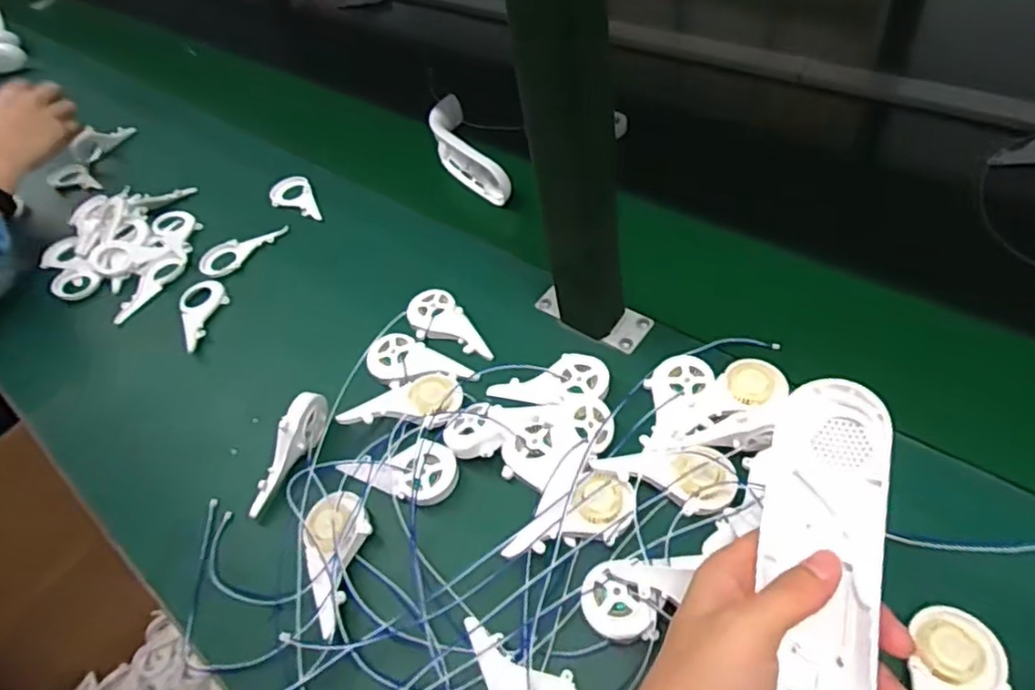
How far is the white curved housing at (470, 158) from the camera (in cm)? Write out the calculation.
Endpoints: (434, 105), (502, 207)
Real span ≈ 14.3 cm
Apparent span = √((502 − 434)² + (207 − 105)²) = 123 px
Focal length ≈ 650 px
Depth = focal length × real span ÷ apparent span = 650 × 14.3 ÷ 123 = 75.6 cm
